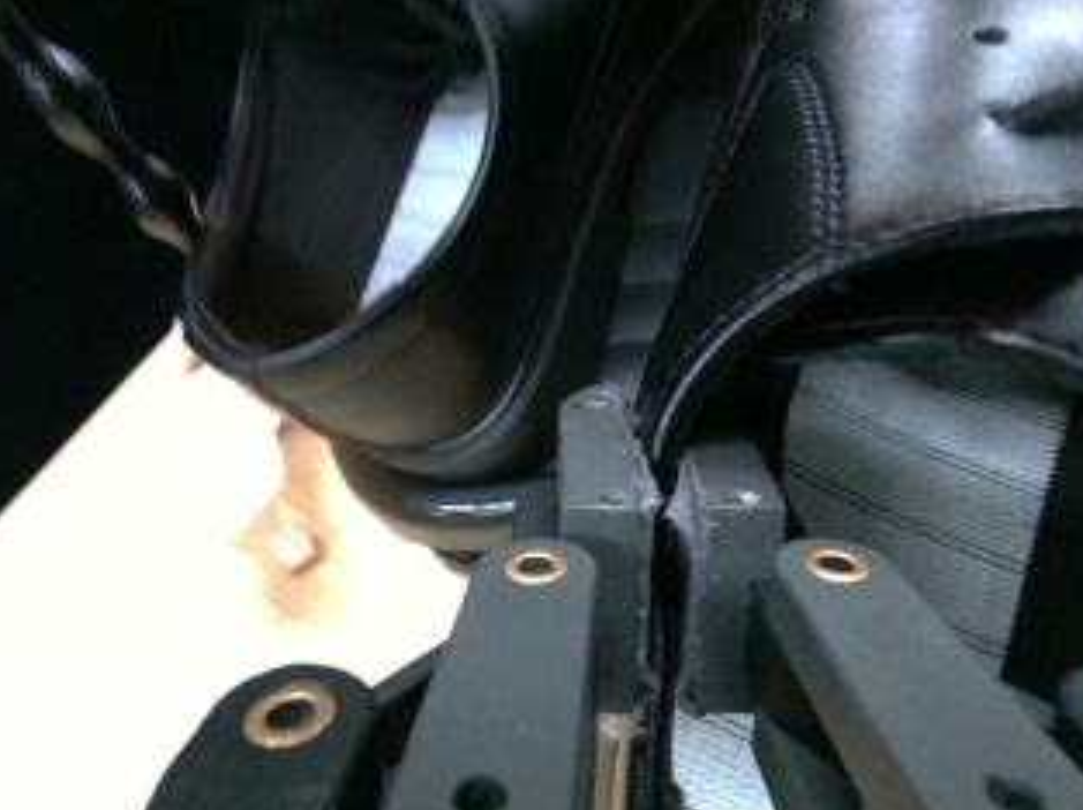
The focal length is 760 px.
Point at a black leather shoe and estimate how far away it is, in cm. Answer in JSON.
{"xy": [427, 372], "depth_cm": 17.5}
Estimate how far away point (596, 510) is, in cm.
8.0
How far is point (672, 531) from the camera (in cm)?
8.7
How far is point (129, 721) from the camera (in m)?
0.34
